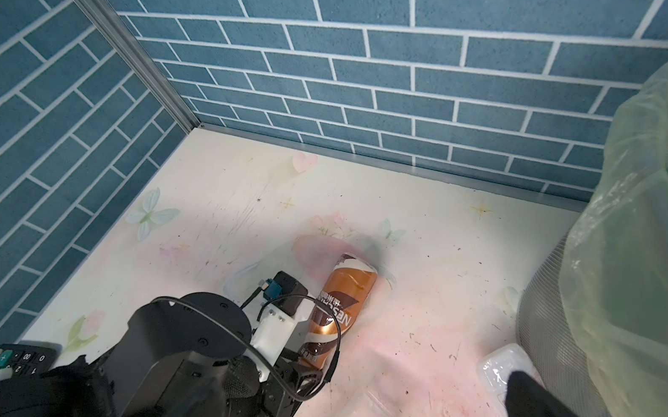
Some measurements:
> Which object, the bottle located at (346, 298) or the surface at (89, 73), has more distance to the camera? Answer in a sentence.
It's the surface at (89, 73).
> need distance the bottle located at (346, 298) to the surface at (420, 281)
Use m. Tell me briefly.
0.118 m or so.
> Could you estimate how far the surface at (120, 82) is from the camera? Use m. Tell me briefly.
Depth: 0.622 m.
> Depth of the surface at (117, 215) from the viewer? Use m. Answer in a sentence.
The camera is 0.662 m from the surface at (117, 215).
